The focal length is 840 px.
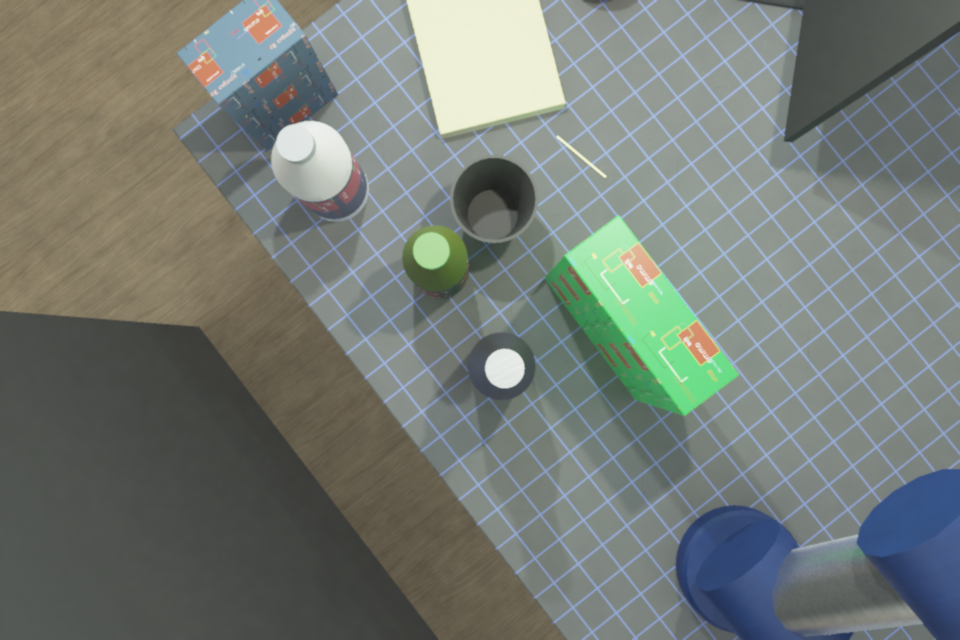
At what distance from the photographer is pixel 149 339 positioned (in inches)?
56.25

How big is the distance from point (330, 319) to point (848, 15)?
55.5 centimetres

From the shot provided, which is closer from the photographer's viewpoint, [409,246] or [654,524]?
[409,246]

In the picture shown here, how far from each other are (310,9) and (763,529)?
4.766ft

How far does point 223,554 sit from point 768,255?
2.540ft

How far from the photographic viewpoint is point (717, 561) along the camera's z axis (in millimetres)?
776

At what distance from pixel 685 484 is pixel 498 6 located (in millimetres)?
533

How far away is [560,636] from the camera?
1732 mm

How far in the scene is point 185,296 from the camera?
1.755 metres

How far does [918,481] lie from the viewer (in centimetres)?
63.8

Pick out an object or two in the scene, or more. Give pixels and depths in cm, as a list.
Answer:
- box [639, 321]: 67.3 cm
- cup [494, 198]: 88.5 cm

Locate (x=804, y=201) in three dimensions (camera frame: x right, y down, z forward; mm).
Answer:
(342, -125, 890)

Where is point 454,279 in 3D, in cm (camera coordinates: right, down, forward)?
(-2.3, -3.6, 75.2)

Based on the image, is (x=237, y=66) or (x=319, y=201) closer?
(x=237, y=66)

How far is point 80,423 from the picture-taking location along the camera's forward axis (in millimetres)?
1009

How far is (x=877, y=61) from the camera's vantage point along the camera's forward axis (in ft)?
2.006

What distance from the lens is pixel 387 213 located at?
88.9 cm
